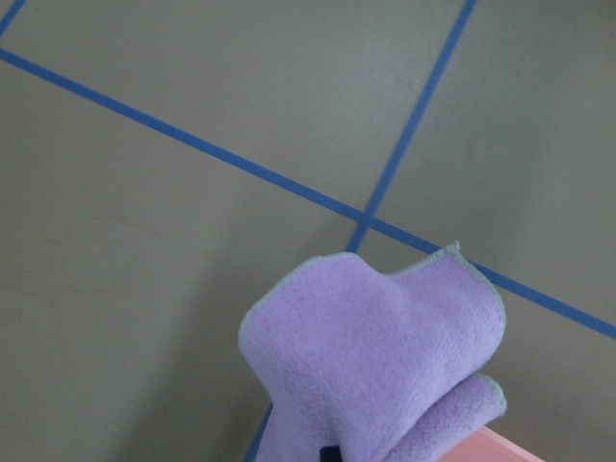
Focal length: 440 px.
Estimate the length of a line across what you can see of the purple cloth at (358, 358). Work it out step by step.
True size ≈ 13.6 cm
Edges: (252, 367), (495, 348)
Size in the image = √((495 - 252)² + (367 - 348)²) = 244 px
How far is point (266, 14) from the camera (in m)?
0.43
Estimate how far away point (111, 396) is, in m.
0.36
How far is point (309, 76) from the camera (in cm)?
41.4
